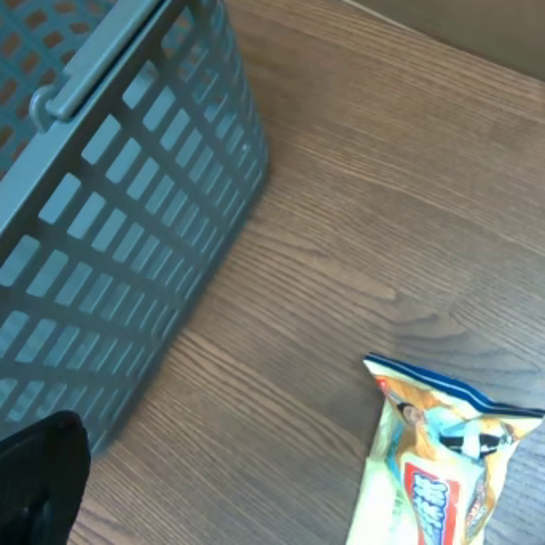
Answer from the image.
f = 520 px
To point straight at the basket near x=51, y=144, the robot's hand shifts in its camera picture up.
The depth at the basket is 21.9 cm.
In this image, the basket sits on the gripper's left.
